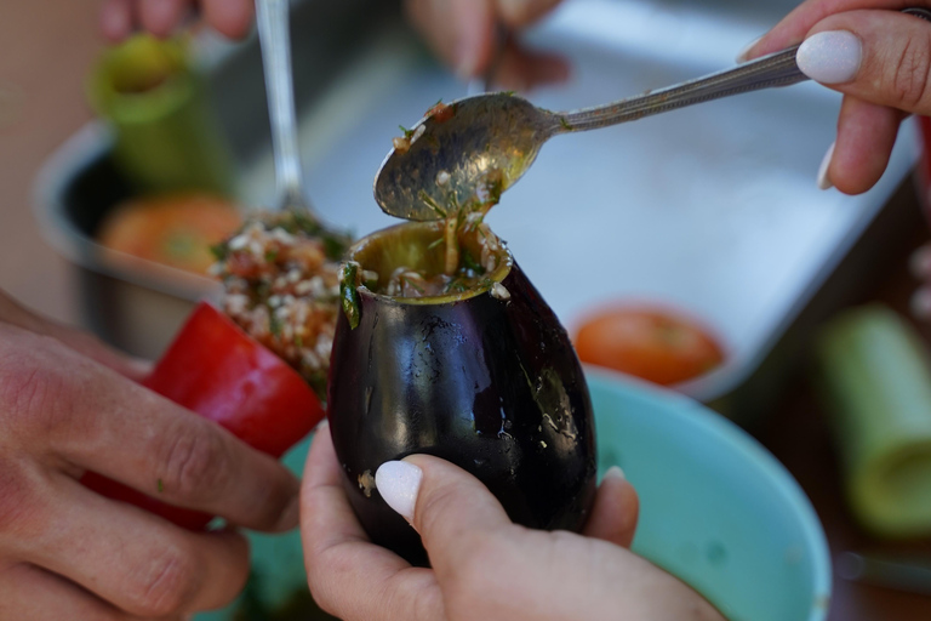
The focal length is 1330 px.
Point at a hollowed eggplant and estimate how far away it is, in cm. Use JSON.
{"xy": [457, 389], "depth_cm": 33.0}
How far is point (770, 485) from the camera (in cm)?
41.0
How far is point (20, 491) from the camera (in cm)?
34.5
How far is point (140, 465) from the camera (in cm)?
36.2
